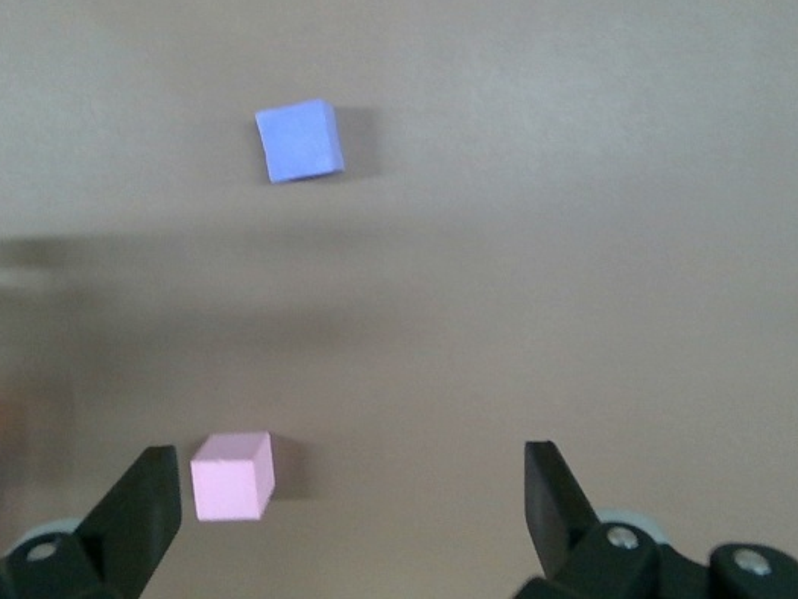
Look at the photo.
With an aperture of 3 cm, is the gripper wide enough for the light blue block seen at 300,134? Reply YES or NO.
NO

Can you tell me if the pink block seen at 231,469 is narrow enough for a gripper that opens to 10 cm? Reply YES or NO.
YES

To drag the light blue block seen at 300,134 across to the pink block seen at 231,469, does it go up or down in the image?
down

